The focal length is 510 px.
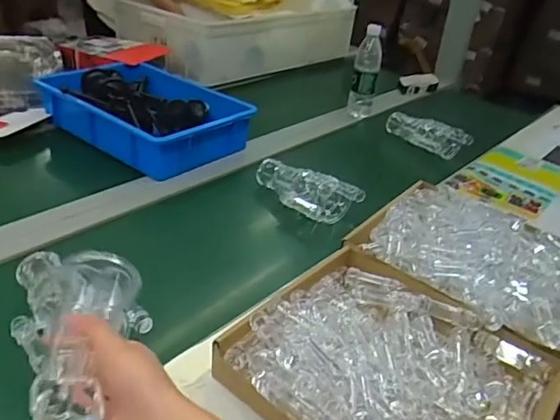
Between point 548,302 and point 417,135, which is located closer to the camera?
point 548,302

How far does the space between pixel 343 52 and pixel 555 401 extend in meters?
1.602

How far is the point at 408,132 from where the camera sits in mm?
1267

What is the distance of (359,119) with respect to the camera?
135.4cm

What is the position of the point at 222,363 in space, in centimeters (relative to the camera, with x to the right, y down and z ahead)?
(-6.2, 16.6, 55.3)

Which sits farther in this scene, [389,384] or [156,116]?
[156,116]

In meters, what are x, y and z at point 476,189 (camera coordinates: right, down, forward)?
(0.408, -0.042, 1.062)

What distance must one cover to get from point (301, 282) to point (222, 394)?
0.176 metres

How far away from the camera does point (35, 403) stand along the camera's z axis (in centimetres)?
39.2

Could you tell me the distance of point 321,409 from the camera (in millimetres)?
489

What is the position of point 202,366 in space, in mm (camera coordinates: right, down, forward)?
(-86, 173, 567)

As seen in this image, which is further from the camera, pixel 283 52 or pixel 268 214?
pixel 283 52

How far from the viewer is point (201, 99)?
118.0cm

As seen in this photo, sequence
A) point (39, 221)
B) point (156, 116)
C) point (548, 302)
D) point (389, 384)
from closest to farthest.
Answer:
point (389, 384), point (548, 302), point (39, 221), point (156, 116)

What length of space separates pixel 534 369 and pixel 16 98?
1.152 m

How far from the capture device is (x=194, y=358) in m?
0.569

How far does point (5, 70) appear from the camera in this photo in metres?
1.147

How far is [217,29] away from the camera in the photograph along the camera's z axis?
144.3 cm

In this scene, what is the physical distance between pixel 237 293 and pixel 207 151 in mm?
287

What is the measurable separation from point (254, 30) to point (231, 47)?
0.273ft

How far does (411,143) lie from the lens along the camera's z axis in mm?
1256

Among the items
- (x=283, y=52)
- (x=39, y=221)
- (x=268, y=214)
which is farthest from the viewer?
(x=283, y=52)

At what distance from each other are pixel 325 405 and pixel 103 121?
2.369 feet
